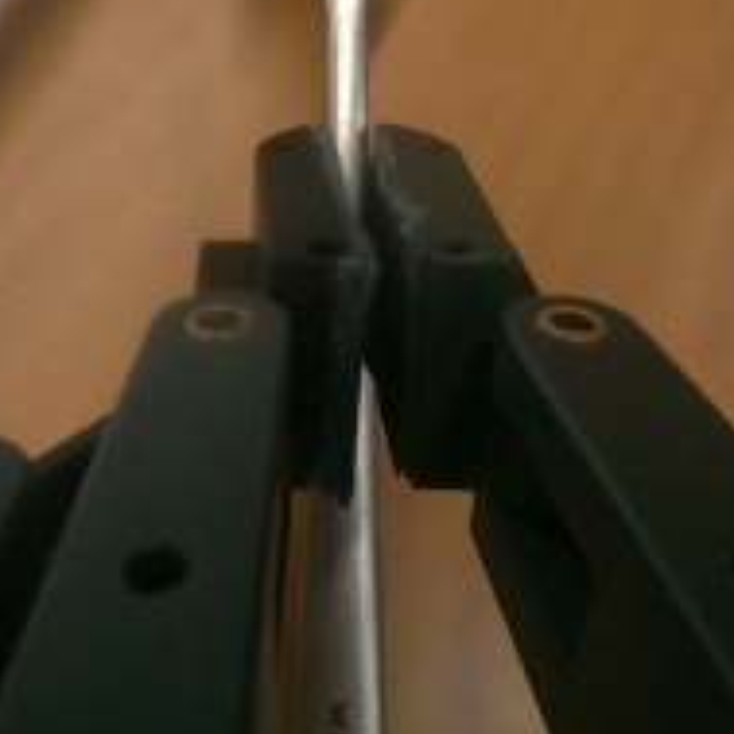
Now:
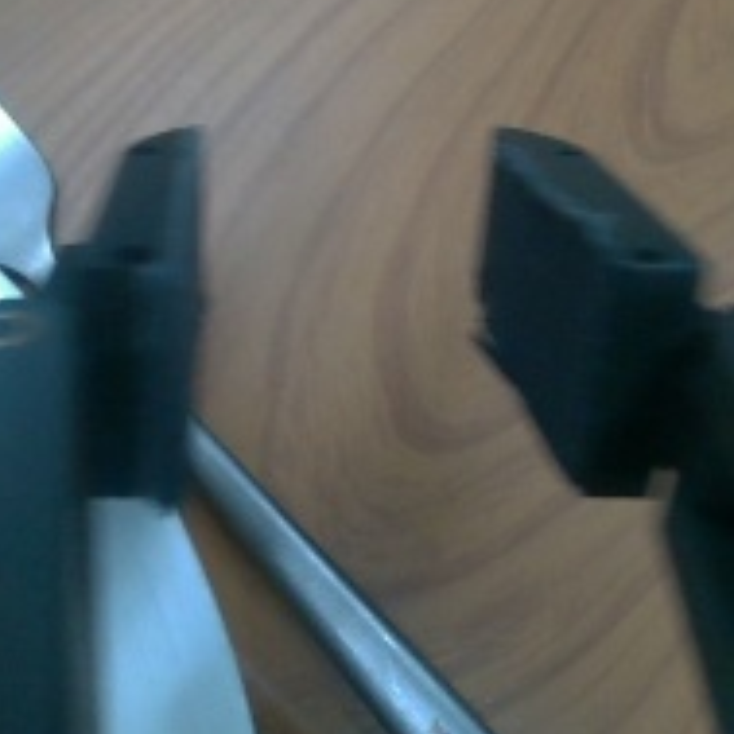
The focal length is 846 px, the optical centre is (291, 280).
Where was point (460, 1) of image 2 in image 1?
hidden
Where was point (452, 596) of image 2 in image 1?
out of view
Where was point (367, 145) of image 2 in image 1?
hidden
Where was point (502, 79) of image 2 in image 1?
hidden
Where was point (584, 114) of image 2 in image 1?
hidden
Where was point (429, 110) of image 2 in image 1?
hidden
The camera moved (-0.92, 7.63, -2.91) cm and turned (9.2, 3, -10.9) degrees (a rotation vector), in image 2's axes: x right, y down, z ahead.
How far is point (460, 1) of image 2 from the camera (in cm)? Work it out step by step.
In image 1: hidden, so can't triangulate
Depth by eye ≈ 15.8 cm
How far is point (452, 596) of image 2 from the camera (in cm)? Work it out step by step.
In image 1: out of view, so can't triangulate
Depth by eye ≈ 13.6 cm
